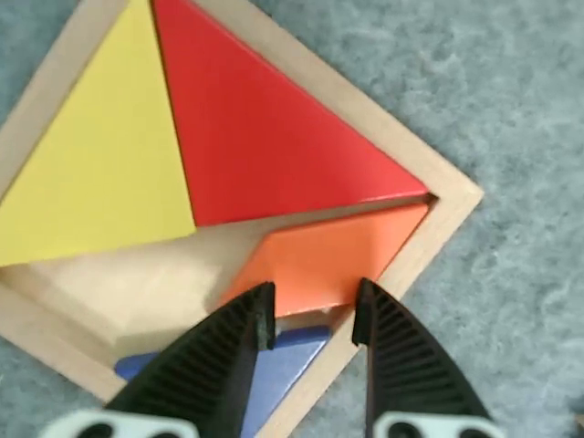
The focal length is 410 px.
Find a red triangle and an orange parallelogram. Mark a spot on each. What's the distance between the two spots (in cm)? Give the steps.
Red triangle: pixel (264, 136), depth ≈ 11.6 cm
Orange parallelogram: pixel (332, 255), depth ≈ 12.5 cm
Difference across the image ≈ 4.0 cm
Depth difference = 12.5 − 11.6 = 0.9 cm
Distance = √(difference across the image² + depth difference²) = √(4.0² + 0.9²) = 4.1 cm
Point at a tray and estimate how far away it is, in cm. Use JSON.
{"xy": [447, 195], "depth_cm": 11.9}
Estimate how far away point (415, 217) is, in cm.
12.3
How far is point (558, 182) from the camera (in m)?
0.126
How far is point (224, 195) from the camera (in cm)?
11.9
